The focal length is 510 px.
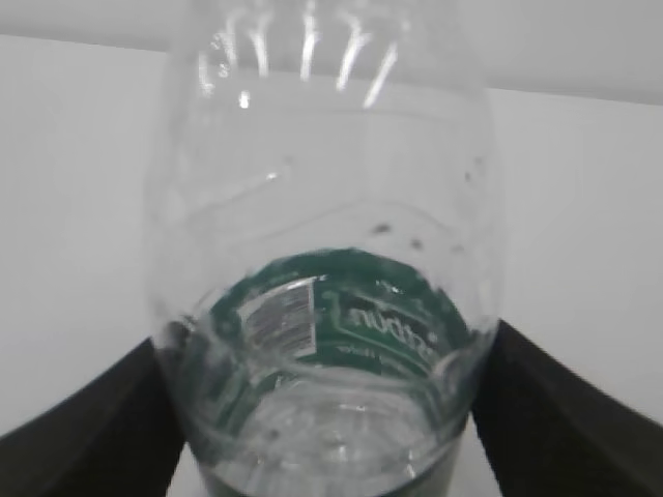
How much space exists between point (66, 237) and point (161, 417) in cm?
18.0

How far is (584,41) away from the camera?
1.188 ft

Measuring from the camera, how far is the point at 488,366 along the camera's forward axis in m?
0.109

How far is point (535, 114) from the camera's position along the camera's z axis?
1.152 feet

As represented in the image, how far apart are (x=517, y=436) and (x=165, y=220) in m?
0.219

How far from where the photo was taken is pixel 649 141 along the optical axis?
320mm

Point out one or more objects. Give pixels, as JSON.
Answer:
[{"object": "dark green label band", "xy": [326, 269]}]

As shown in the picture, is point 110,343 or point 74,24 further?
point 74,24

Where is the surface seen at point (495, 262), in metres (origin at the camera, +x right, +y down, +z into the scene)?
(0.078, 0.016, 0.245)

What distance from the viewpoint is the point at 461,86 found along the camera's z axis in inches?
15.35

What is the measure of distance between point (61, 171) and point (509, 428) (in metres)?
0.281

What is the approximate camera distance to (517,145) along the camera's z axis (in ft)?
1.045

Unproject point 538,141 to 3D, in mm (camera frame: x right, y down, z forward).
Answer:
(128, -56, 321)

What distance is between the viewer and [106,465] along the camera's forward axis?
74 millimetres

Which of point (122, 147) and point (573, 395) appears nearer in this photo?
point (573, 395)

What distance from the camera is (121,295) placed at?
215mm

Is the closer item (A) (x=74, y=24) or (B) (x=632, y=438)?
(B) (x=632, y=438)

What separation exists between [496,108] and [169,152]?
0.739 feet
